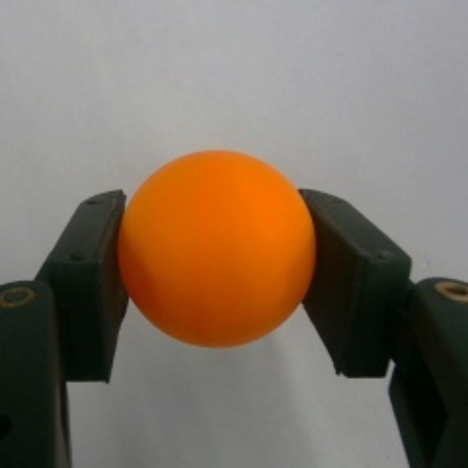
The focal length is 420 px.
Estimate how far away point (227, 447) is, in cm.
15.0
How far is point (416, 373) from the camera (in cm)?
7.1
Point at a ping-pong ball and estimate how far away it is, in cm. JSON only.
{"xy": [217, 240], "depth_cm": 8.4}
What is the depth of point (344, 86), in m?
0.16
